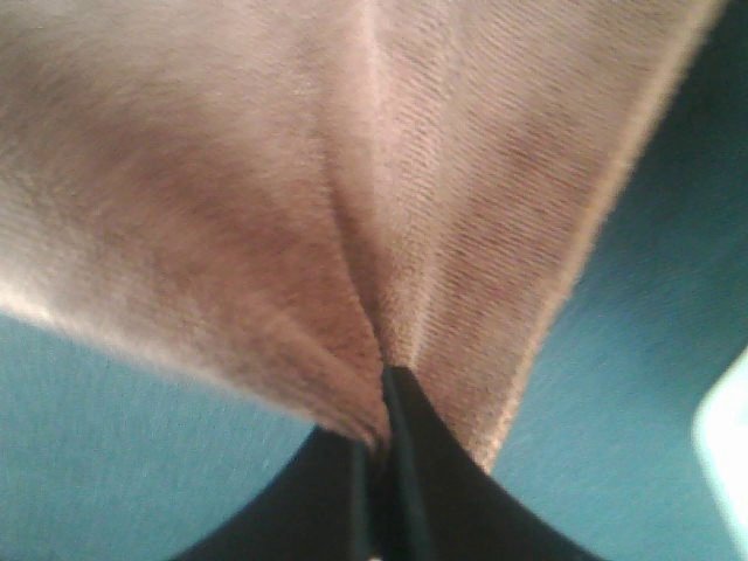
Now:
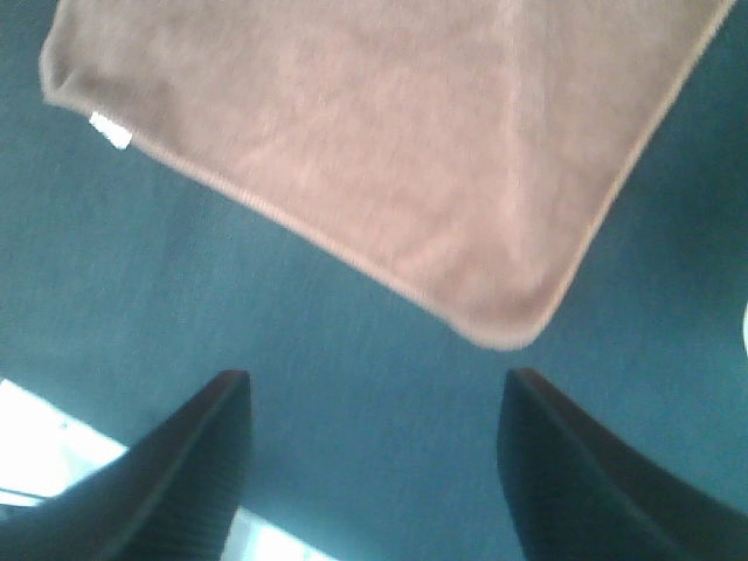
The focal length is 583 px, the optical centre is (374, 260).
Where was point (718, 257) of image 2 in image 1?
[693, 313]
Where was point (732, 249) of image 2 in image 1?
[717, 303]
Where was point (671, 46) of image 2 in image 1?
out of view
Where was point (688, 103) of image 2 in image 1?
[698, 64]
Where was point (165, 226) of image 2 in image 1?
out of view
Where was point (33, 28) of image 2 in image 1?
out of view
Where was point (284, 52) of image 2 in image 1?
out of view
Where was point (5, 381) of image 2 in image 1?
out of view
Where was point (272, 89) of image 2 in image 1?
out of view
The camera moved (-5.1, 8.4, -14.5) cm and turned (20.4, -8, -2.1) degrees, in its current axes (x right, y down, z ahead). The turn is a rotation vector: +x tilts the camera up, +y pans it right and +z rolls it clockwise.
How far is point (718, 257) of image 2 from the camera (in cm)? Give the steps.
In image 1: (693, 313)
Lens distortion: small
Without the rotation = (693, 313) rotated by (-20.4, 8, 2.1) degrees = (848, 574)
Disparity in y = 574 - 257 = 317 px
Pixels from centre = 574 - 260 = 314 px
Depth = (focal length * move down - pixels from centre * move ahead) / disparity = (583 * 8.4 - 314 * (-14.5)) / 317 = (4897.2 - (-4553)) / 317 = 9450.2 / 317 = 29.8 cm
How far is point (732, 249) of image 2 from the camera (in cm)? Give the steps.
In image 1: (717, 303)
Lens distortion: small
Without the rotation = (717, 303) rotated by (-20.4, 8, 2.1) degrees = (878, 563)
Disparity in y = 563 - 249 = 314 px
Pixels from centre = 563 - 260 = 303 px
Depth = (focal length * move down - pixels from centre * move ahead) / disparity = (583 * 8.4 - 303 * (-14.5)) / 314 = (4897.2 - (-4393.5)) / 314 = 9290.7 / 314 = 29.6 cm
